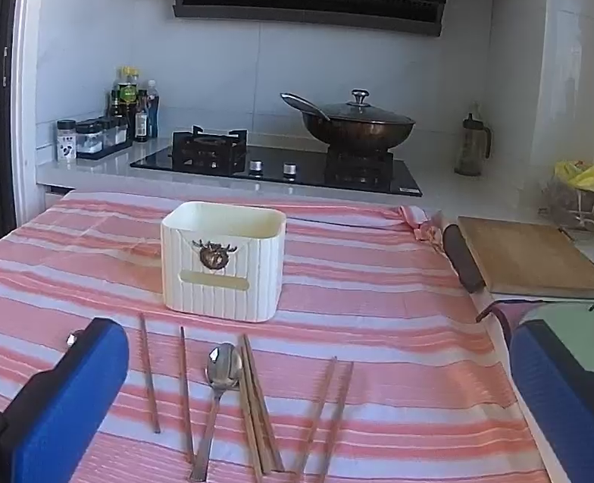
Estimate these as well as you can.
Q: How much distance lies between the point at (95, 272) and the ribbed cream holder near (224, 256), point to point?
A: 25.7 centimetres
Q: Tell me how far it is between the point at (204, 89) and the point at (355, 217).
A: 85.1 centimetres
Q: Depth check: is the ribbed cream holder near (224, 256) in front of the point at (42, 438) from the camera's point of view? (Y/N)
A: N
Q: Does the point at (355, 217) appear closer to the camera than the point at (95, 272) in this picture? (Y/N)
A: N
Q: Need depth of the point at (204, 89) from the camera.
A: 154.2 centimetres
Q: Determine whether the point at (55, 437) is positioned at a distance of less than 6 centimetres from the camera. (Y/N)
A: N
Q: the point at (329, 2) or the point at (230, 406) nearer to camera
A: the point at (230, 406)
Q: Length of the straight line joining the point at (329, 2) and the point at (230, 406)?
A: 124.1 centimetres
